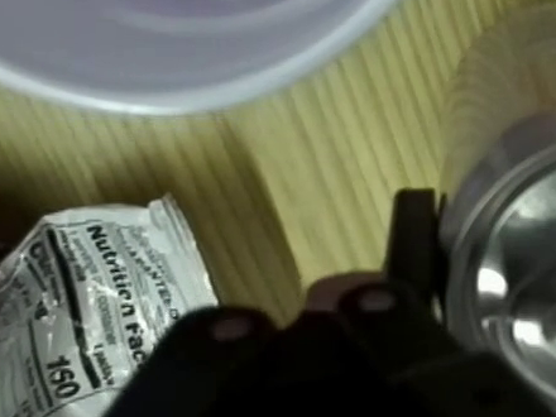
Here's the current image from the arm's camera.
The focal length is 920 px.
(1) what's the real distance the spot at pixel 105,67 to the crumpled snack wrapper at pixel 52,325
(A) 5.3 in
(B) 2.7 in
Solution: (A)
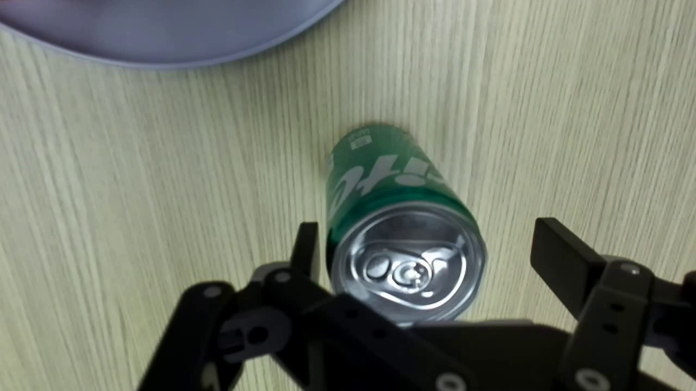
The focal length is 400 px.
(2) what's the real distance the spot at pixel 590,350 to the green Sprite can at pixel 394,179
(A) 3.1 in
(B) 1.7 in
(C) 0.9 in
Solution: (A)
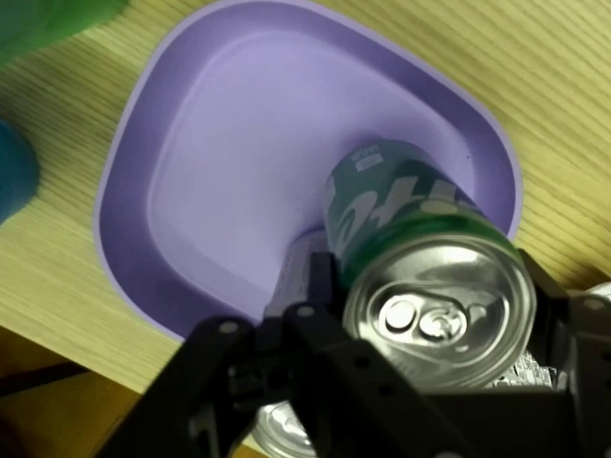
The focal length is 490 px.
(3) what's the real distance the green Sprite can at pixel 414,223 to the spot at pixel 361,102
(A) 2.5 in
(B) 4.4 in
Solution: (B)
